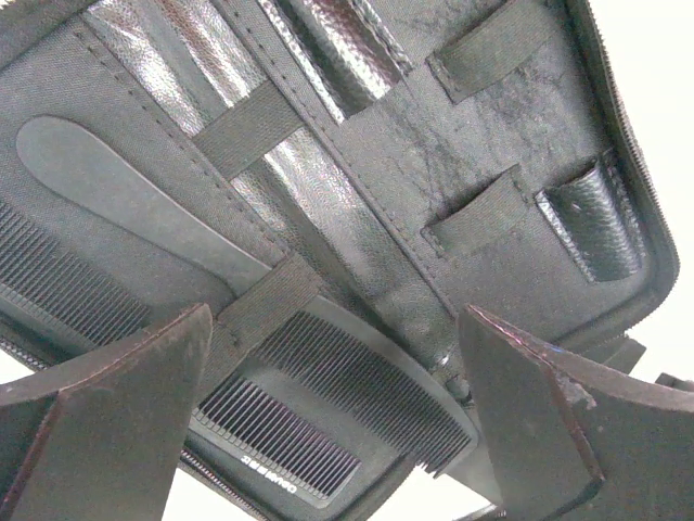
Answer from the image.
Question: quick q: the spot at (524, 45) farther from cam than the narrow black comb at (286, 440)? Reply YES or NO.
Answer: NO

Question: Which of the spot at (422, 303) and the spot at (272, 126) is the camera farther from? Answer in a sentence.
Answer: Measured from the camera, the farther of the spot at (422, 303) and the spot at (272, 126) is the spot at (422, 303).

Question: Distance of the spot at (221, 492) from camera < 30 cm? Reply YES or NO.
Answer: YES

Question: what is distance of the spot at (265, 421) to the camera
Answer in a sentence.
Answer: In this image, the depth of the spot at (265, 421) is roughly 16.8 cm.

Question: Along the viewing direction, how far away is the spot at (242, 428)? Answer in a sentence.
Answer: The spot at (242, 428) lies at roughly 16.5 cm from the camera.

